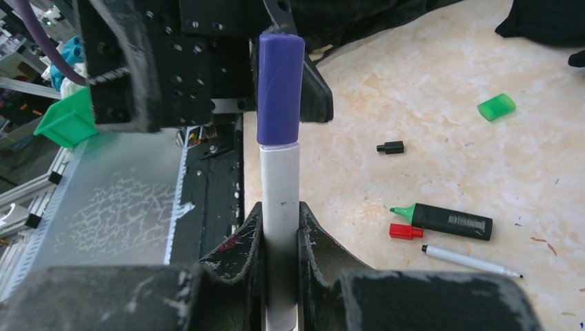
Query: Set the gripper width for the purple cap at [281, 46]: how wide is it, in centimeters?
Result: 1.2 cm
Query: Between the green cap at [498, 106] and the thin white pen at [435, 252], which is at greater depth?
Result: The green cap
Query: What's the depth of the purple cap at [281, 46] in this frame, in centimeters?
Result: 7.6 cm
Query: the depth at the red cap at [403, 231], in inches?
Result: 12.7 in
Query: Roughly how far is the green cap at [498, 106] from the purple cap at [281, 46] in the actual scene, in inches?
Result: 14.8 in
